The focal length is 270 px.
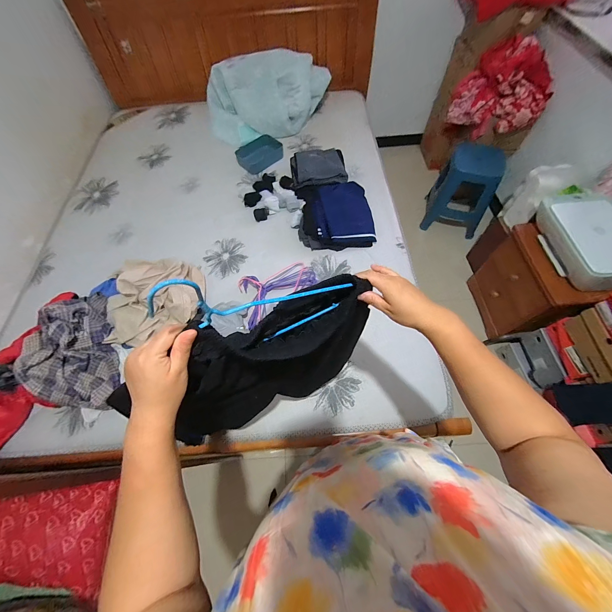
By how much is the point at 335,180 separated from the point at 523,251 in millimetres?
930

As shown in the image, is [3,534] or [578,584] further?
[3,534]

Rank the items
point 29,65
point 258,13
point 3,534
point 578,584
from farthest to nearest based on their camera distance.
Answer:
point 258,13 > point 29,65 > point 3,534 > point 578,584

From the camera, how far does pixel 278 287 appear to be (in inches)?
44.73

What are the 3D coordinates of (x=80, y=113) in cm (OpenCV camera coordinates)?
(-131.1, -111.8, 154.4)

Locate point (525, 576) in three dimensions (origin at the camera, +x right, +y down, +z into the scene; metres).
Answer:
(0.146, 0.180, 0.176)

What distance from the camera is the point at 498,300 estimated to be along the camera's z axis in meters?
1.368

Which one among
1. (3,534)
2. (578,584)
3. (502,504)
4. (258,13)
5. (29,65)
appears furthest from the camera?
(258,13)

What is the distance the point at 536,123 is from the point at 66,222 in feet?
8.170

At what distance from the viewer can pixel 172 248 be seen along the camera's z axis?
4.164 feet

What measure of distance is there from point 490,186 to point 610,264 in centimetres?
80.6

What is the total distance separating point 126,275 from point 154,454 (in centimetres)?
84.5

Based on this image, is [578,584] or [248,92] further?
[248,92]

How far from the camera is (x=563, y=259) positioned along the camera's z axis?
1051 mm

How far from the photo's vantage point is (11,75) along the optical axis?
49.34 inches

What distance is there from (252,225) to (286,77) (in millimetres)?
873

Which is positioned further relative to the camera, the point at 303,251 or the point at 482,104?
the point at 482,104

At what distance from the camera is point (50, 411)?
96.1cm

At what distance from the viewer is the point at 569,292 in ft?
3.375

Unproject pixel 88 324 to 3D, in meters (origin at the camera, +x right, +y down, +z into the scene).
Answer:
(-0.754, 0.065, 0.920)

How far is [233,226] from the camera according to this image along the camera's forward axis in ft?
4.327

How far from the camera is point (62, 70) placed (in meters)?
1.436

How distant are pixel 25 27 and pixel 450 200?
243.2 cm
